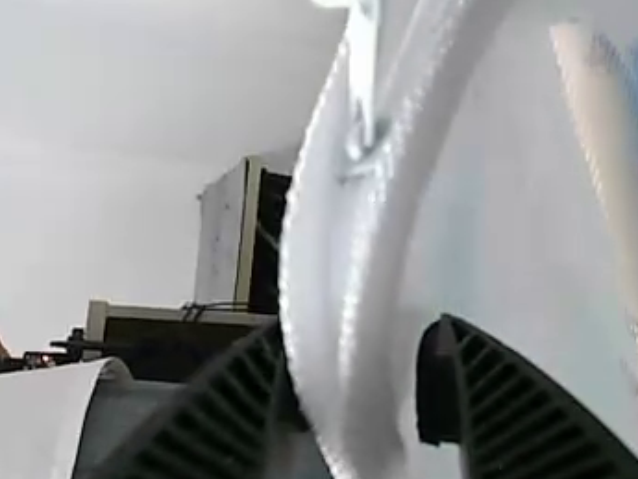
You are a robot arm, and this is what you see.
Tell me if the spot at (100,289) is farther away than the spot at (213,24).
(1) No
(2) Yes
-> (2) Yes
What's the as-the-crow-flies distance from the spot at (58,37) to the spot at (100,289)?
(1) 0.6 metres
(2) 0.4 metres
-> (1) 0.6 metres
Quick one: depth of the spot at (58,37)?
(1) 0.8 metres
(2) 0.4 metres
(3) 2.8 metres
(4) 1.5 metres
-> (4) 1.5 metres
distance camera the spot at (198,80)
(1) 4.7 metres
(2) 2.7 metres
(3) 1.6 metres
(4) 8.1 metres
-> (3) 1.6 metres
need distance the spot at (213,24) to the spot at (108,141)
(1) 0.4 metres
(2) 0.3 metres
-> (1) 0.4 metres
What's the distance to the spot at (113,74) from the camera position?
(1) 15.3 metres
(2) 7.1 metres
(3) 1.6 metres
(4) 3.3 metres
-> (3) 1.6 metres
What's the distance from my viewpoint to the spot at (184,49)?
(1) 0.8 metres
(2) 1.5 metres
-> (2) 1.5 metres
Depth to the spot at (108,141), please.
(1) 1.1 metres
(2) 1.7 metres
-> (2) 1.7 metres
